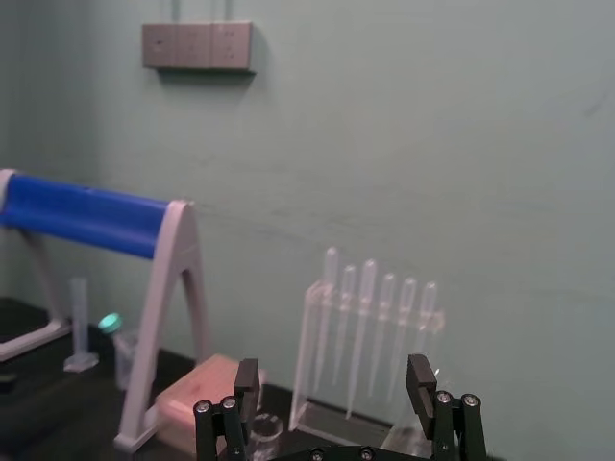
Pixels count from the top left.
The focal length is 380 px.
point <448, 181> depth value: 0.677 m.
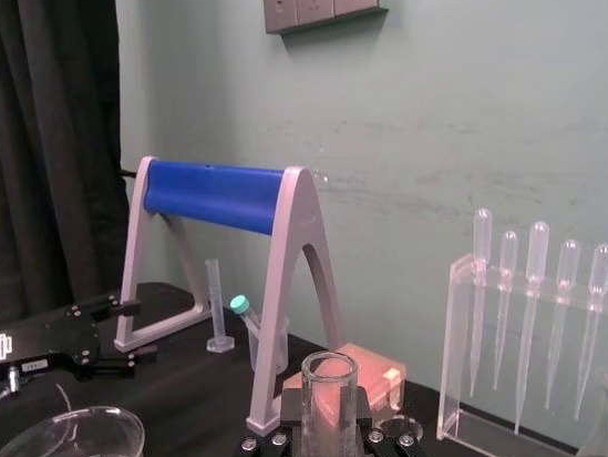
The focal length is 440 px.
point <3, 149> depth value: 0.937 m.
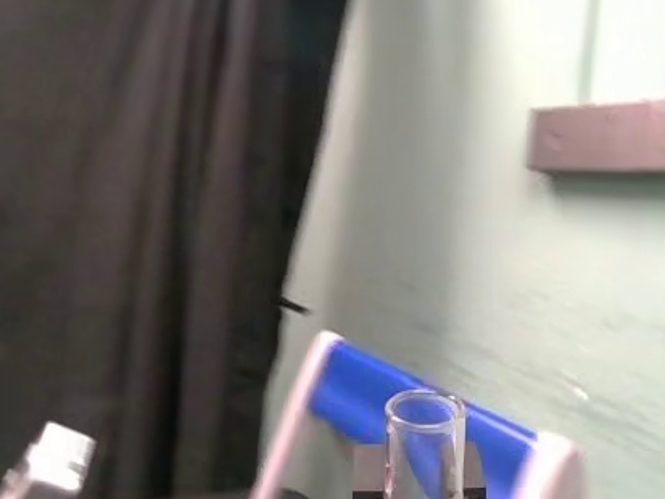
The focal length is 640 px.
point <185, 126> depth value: 1.057 m.
